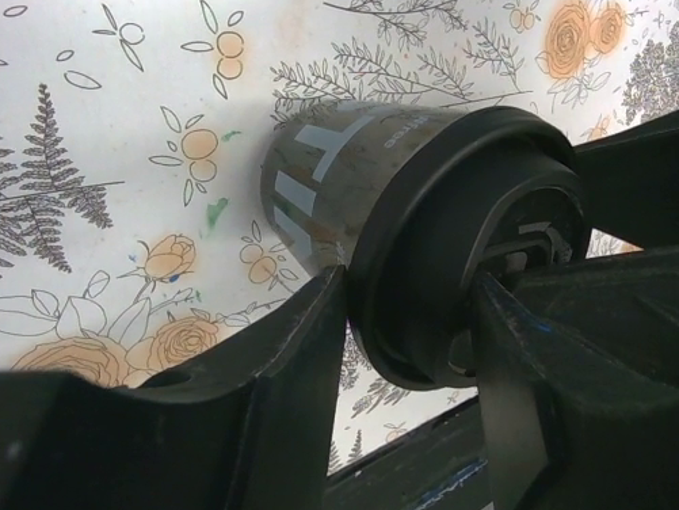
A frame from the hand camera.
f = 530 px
Is the black-lidded coffee cup at [419, 198] inside 4.2 centimeters of the manipulator's finger tips?
=> yep
